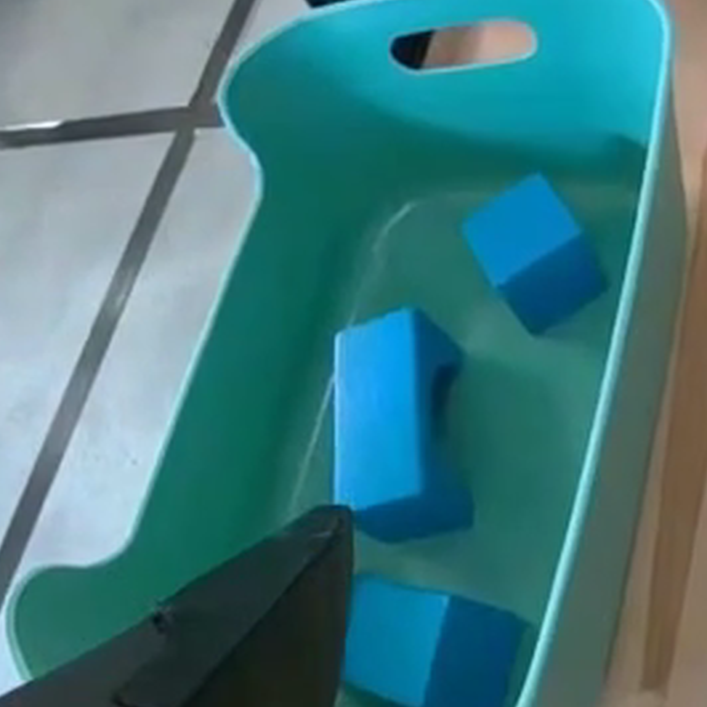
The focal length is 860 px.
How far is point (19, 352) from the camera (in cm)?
181.0
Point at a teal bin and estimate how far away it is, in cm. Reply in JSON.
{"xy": [394, 144], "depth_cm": 28.7}
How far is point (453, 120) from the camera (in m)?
0.275
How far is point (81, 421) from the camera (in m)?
1.633
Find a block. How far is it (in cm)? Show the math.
Pixel: (530, 243)
Opposite edges: (500, 197), (571, 313)
Apparent span = sqrt((571 - 500)^2 + (313 - 197)^2) = 136 px
Real span ≈ 4.0 cm
Depth = focal length * real span / apparent span = 860 * 4.0 / 136 = 25.3 cm
